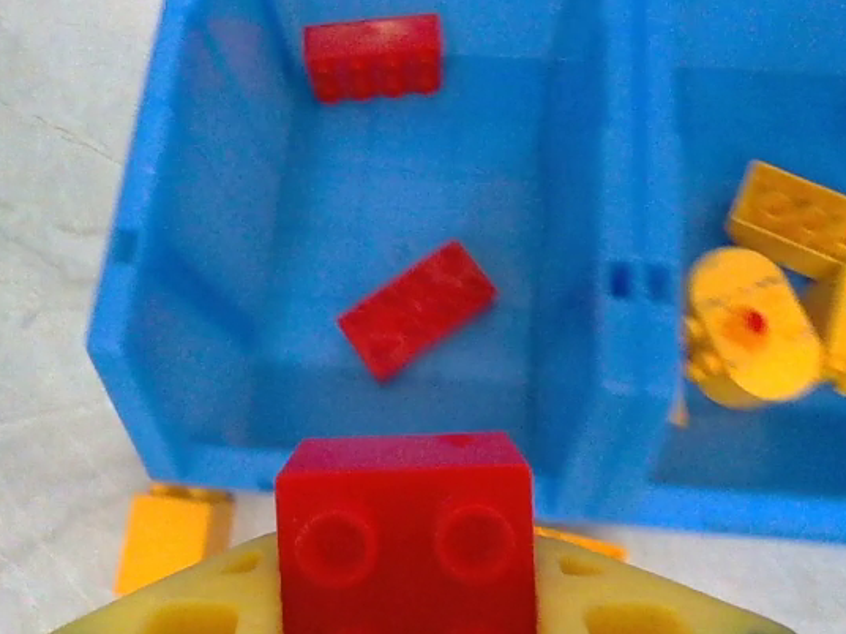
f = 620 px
Operator: If a second camera were placed far out along the first camera's view direction, facing back at it, which object would it see as closer, the red lego @ column 406, row 533 or the yellow-orange lego @ column 805, row 226?
Robot: the yellow-orange lego
Operator: In a left-right flipped copy of this picture, which side would the yellow brick @ column 179, row 525 be on relative to the red lego @ column 406, row 533, right or left?
Robot: right
Operator: Would the yellow-orange lego @ column 805, row 226 need a longer hook than the red lego @ column 406, row 533 to pull it in to the camera?
Robot: yes
Operator: If I crop the image to keep only what lies right of the gripper, will the yellow brick @ column 179, row 525 still be in the crop?
Robot: no
Operator: If a strip of tape covers one side edge of the picture far enough to hide the yellow-orange lego @ column 805, row 226 but not the red lego @ column 406, row 533, which edge is it on: right or left?
Robot: right
Operator: If the gripper's shell got scuffed by the yellow-orange lego @ column 805, row 226, which side, right or left in the camera's view, would the scuff most likely be on?
Robot: right
